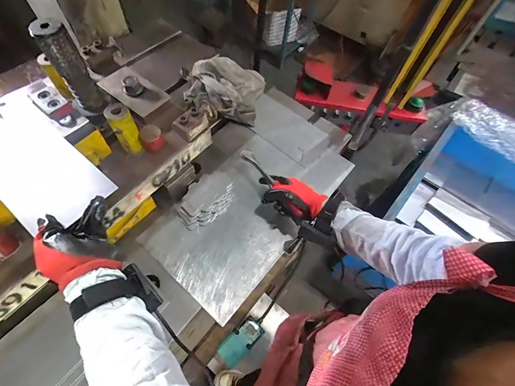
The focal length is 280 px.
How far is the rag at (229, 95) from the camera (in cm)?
78.2
